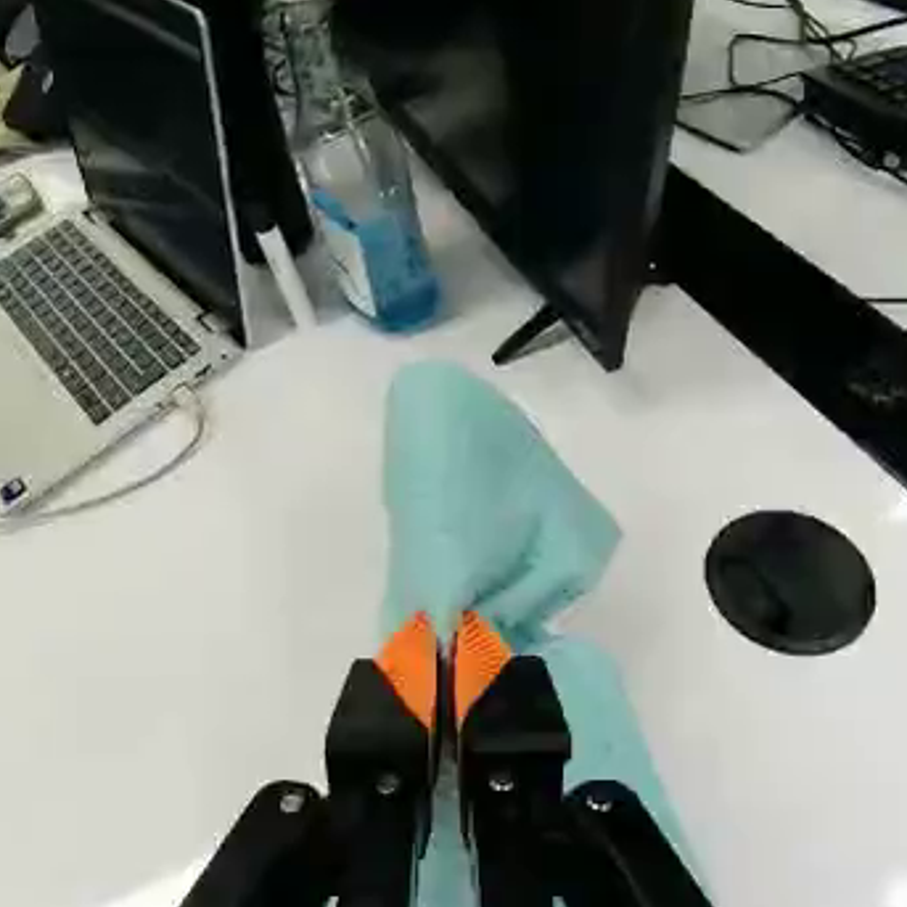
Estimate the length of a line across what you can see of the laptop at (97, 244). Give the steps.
True size ≈ 36.0 cm
Edge pixels: (1, 514), (184, 4)
Size in the image = √((184 − 1)² + (514 − 4)²) = 542 px
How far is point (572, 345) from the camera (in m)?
0.475
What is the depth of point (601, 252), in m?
0.346
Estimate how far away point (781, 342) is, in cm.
47.2
